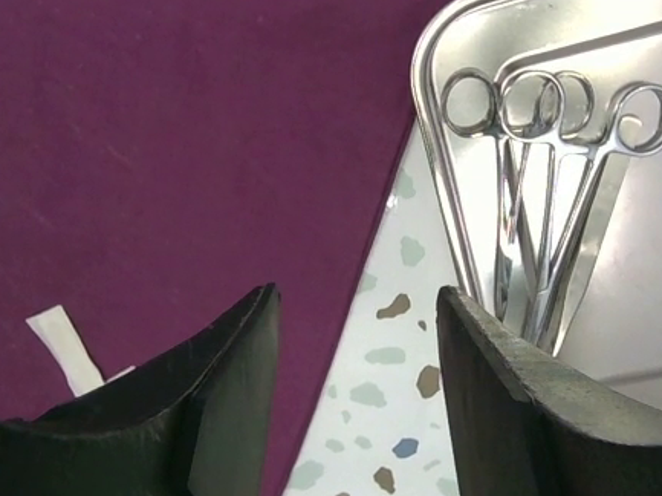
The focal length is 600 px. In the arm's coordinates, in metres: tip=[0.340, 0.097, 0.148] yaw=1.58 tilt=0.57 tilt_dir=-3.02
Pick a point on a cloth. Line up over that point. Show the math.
Cloth: at (138, 100)
Going straight down, the gripper lands at: (381, 179)
Offset right in the image: about -0.111 m
Offset up in the image: about 0.036 m
Image right, in the arm's axes = (cos(yaw), sin(yaw)) = (cos(1.58), sin(1.58)) = (-0.009, 1.000)
Image up, in the arm's axes = (-sin(yaw), cos(yaw)) = (-1.000, -0.009)
Move = offset right * image right + offset up * image up = -0.111 * (-0.009, 1.000) + 0.036 * (-1.000, -0.009) = (-0.035, -0.111) m
Goal = tip + move = (0.340, 0.097) + (-0.035, -0.111) = (0.305, -0.014) m
Length of the move = sqrt((-0.035)^2 + (-0.111)^2) = 0.116 m
Lined up before the move (within 0.02 m)? 0.116 >= 0.02, so no
